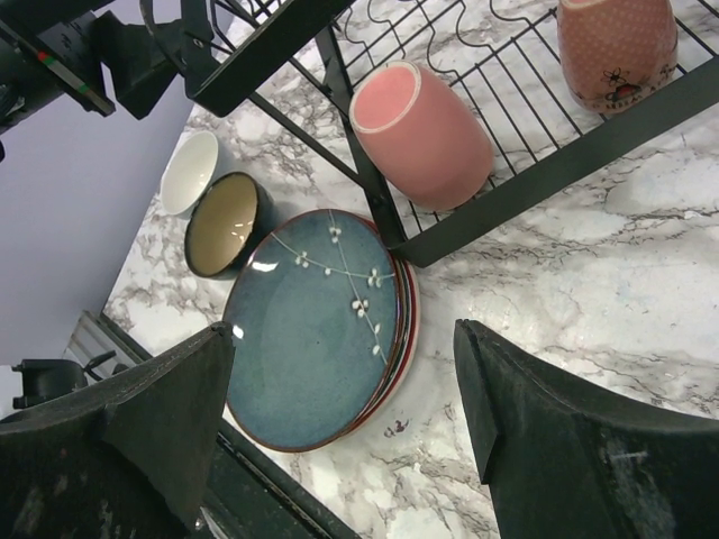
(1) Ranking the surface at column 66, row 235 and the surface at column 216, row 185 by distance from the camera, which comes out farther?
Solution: the surface at column 66, row 235
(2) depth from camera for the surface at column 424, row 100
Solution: approximately 28.4 cm
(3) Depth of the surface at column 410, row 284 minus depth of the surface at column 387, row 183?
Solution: approximately -10.0 cm
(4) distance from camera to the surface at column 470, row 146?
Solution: approximately 31.9 cm
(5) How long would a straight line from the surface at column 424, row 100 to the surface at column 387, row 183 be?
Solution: approximately 16.2 cm
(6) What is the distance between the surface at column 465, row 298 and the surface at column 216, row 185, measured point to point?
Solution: approximately 31.9 cm
